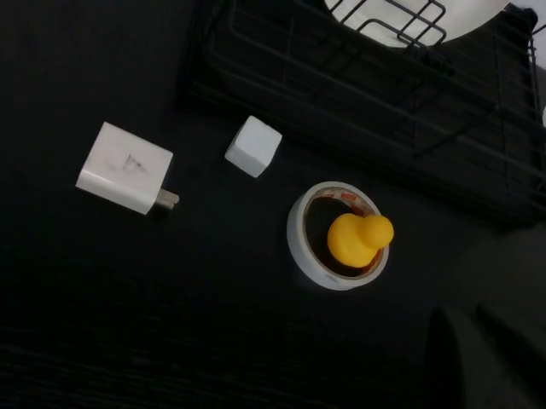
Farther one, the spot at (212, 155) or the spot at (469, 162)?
the spot at (469, 162)
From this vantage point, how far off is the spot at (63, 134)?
about 39 cm
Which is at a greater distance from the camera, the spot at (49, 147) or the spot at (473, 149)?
the spot at (473, 149)
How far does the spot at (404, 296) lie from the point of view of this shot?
about 48 cm
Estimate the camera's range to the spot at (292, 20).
about 53 cm
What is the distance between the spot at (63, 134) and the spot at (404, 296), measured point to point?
about 32 cm
